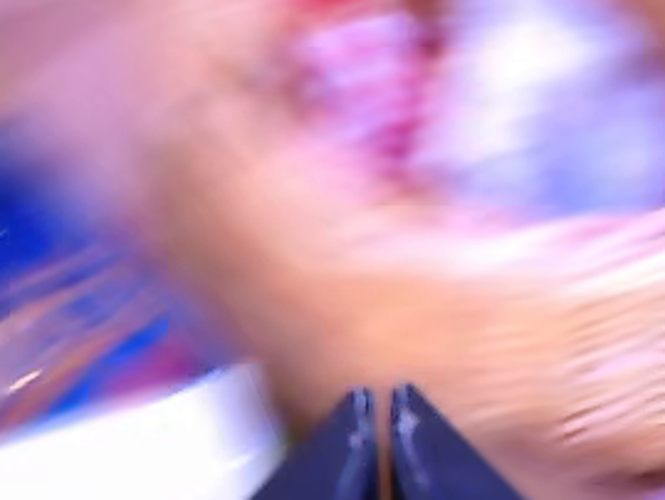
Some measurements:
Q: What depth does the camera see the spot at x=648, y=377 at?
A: approximately 29.2 cm
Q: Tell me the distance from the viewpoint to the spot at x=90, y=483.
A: approximately 28.2 cm
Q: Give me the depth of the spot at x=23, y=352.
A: approximately 29.0 cm
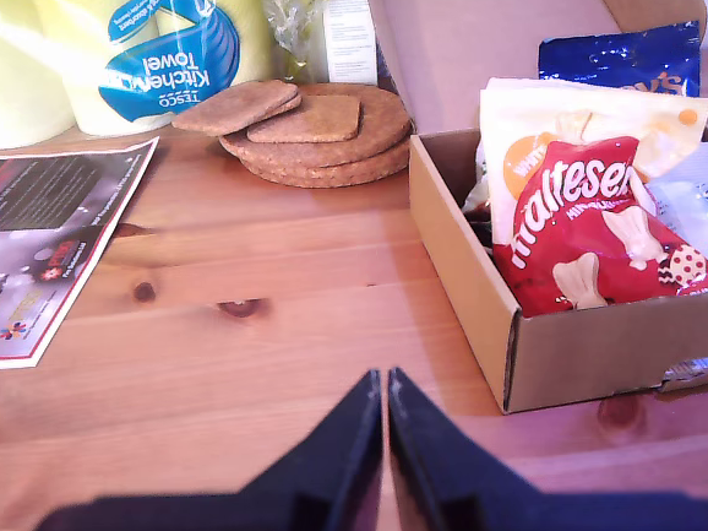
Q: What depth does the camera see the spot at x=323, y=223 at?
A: approximately 40.2 cm
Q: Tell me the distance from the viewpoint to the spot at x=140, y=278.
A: approximately 36.0 cm
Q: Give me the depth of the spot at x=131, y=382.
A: approximately 28.9 cm
